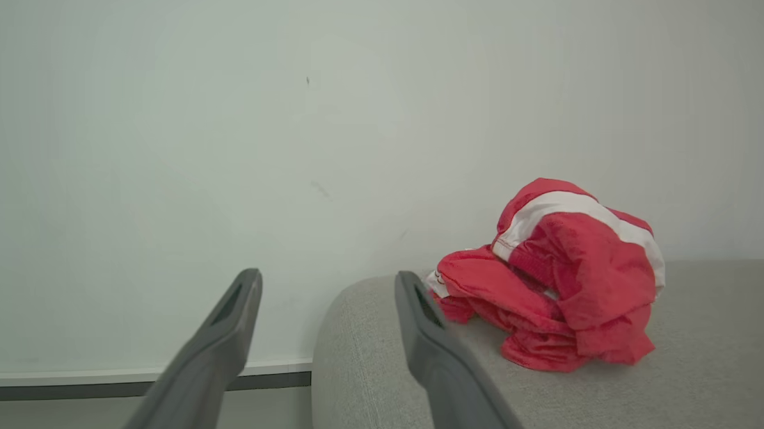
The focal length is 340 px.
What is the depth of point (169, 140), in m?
0.512
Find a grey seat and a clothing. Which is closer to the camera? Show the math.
Grey seat: at (669, 418), depth ≈ 24.0 cm
Clothing: at (563, 282), depth ≈ 29.3 cm
Comparison: 24.0 < 29.3
Closer to the camera: grey seat
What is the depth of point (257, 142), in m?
0.526
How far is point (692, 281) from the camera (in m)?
0.425
